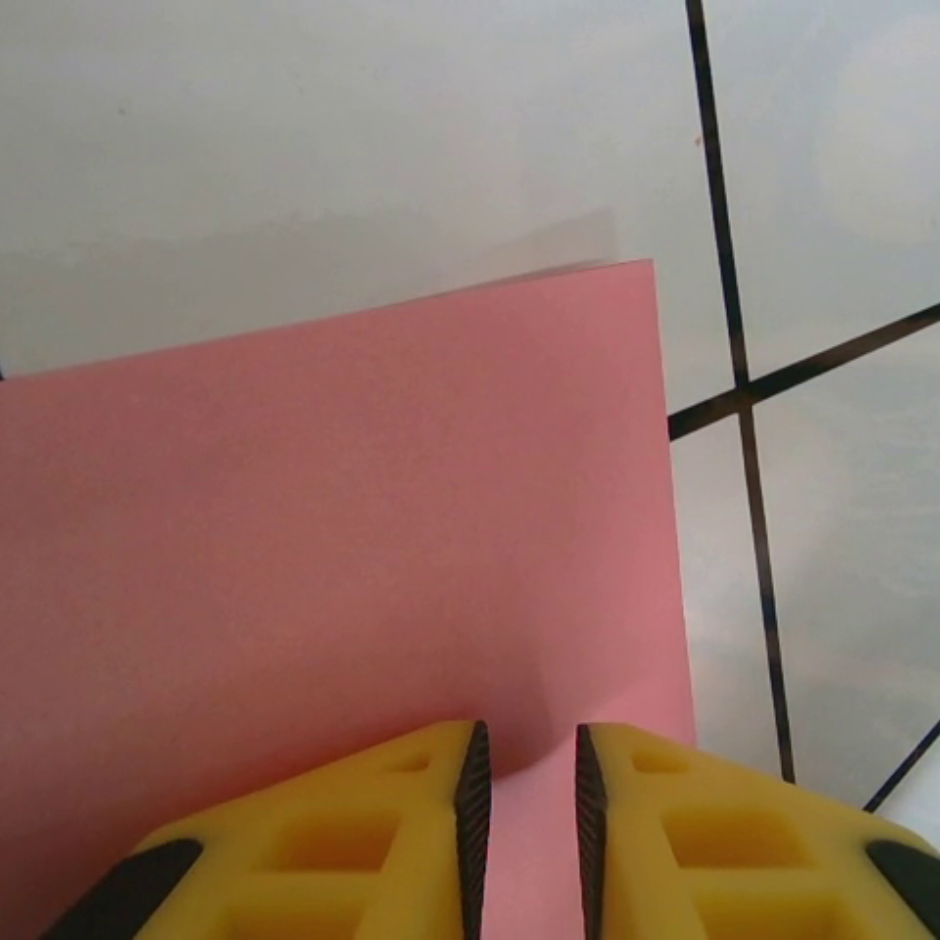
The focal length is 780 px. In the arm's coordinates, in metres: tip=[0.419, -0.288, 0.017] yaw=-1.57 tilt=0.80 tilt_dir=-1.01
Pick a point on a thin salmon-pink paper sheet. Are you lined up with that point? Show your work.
Thin salmon-pink paper sheet: pixel (204, 568)
Spot straight below the gripper: (504, 742)
Gap right in the image ≈ -0.037 m
Gap up in the image ≈ 0.027 m
Image right, in the arm's axes = (cos(yaw), sin(yaw)) = (cos(-1.57), sin(-1.57)) = (0.001, -1.000)
Image up, in the arm's axes = (-sin(yaw), cos(yaw)) = (1.000, 0.001)
Move = gap right · image right + gap up · image up = -0.037 · (0.001, -1.000) + 0.027 · (1.000, 0.001) = (0.027, 0.037) m
Target = tip + move = (0.419, -0.288) + (0.027, 0.037) = (0.446, -0.251) m
Length of the move = √(0.027² + 0.037²) = 0.046 m
Lined up (within 0.02 m)? 0.046 ≥ 0.02, so no
